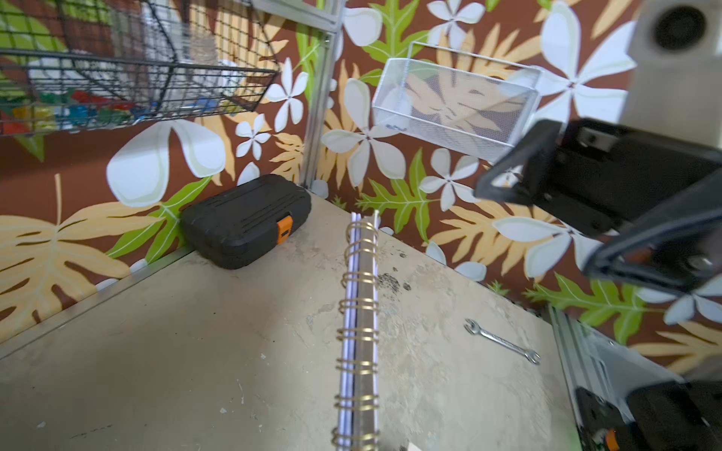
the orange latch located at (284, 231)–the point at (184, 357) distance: 23.1 cm
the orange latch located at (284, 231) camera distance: 48.1 cm
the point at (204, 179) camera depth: 45.4 cm
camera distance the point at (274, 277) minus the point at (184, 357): 10.8 cm
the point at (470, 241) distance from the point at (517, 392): 29.6 cm
